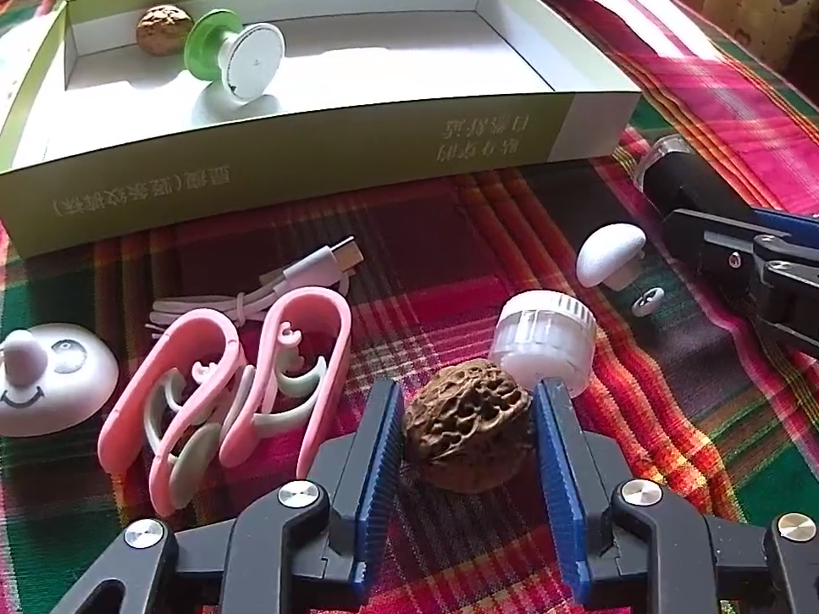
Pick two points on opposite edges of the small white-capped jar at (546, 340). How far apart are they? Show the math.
Real size ≈ 2.6 cm
Endpoints: (494, 334), (595, 347)
Size in pixels = √((595 - 494)² + (347 - 334)²) = 102 px
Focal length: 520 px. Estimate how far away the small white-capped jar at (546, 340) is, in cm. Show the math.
Distance from the camera = focal length × real size / size in pixels = 520 × 2.6 / 102 = 13.3 cm
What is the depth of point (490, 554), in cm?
11.2
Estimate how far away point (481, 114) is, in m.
0.173
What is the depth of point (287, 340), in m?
0.120
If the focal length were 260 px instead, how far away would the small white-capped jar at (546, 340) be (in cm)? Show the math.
Distance from the camera = focal length × real size / size in pixels = 260 × 2.6 / 102 = 6.6 cm
